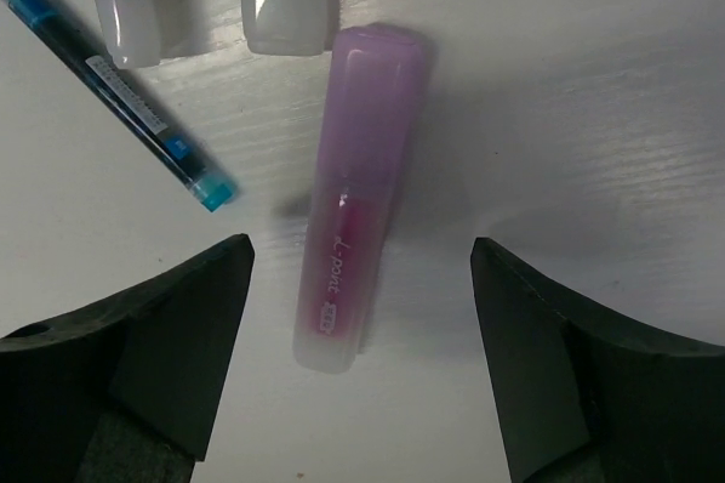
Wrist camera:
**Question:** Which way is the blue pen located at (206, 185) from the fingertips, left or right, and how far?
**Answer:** Should be 2.0 inches left.

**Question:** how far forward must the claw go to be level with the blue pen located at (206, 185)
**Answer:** Around 0.7 inches to go.

